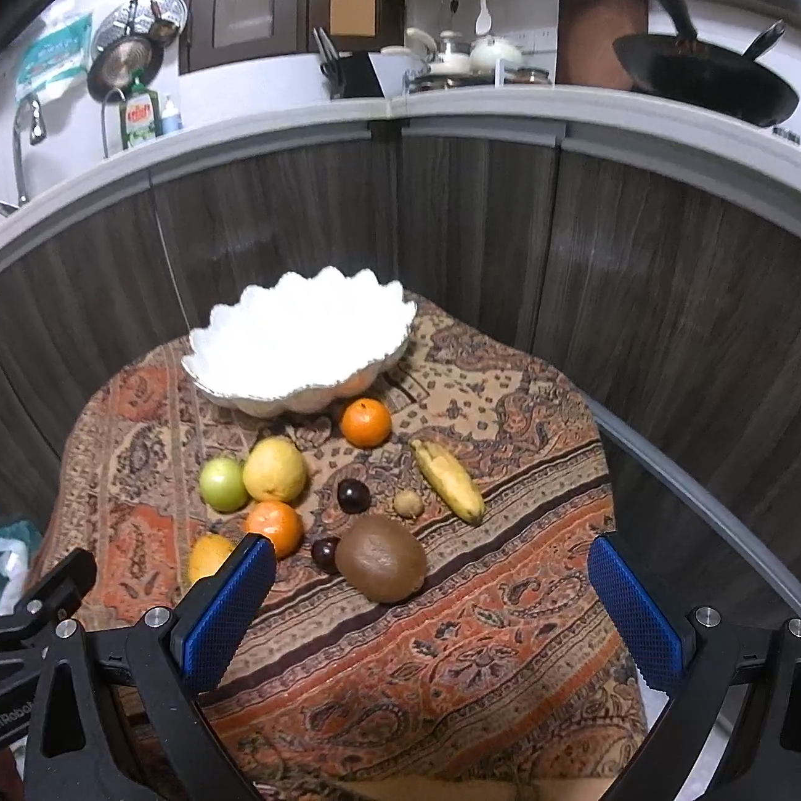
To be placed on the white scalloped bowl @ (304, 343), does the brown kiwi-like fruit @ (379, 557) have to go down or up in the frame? up
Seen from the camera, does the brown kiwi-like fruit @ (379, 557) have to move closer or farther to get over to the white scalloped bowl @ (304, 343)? farther
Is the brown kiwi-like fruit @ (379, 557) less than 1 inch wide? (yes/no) no
